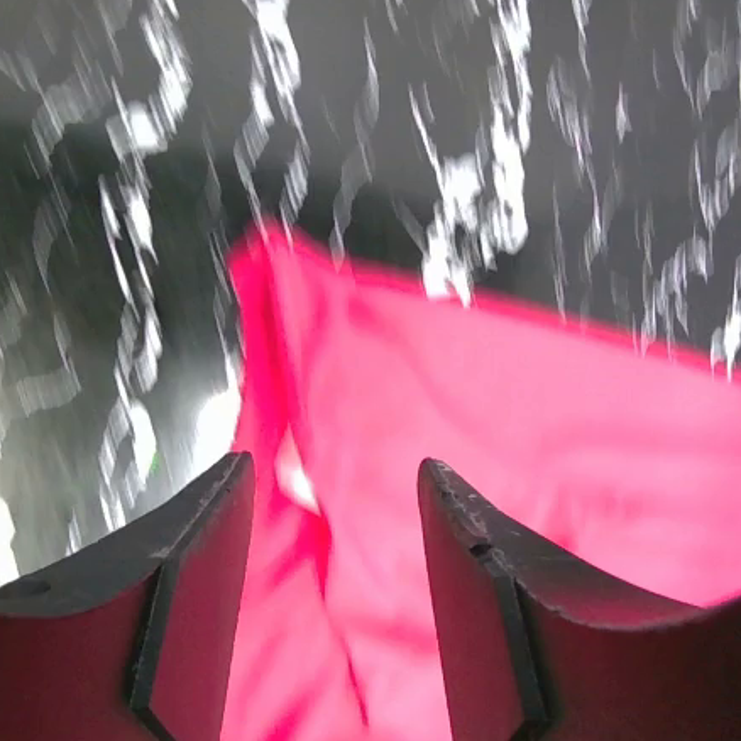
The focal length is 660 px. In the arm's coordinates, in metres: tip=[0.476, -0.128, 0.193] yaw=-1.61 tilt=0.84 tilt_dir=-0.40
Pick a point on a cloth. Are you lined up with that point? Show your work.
Cloth: pixel (697, 484)
Where the gripper would land if lowered vertically: (202, 392)
Gap right in the picture ≈ 0.319 m
Gap up in the picture ≈ -0.068 m
Picture right, in the arm's axes = (cos(yaw), sin(yaw)) = (cos(-1.61), sin(-1.61)) = (-0.039, -0.999)
Picture up, in the arm's axes = (-sin(yaw), cos(yaw)) = (0.999, -0.039)
Move = gap right * picture right + gap up * picture up = 0.319 * (-0.039, -0.999) + (-0.068) * (0.999, -0.039) = (-0.080, -0.316) m
Target = tip + move = (0.476, -0.128) + (-0.080, -0.316) = (0.396, -0.444) m
Length of the move = sqrt((-0.080)^2 + (-0.316)^2) = 0.326 m
Lined up (within 0.02 m)? 0.326 >= 0.02, so no
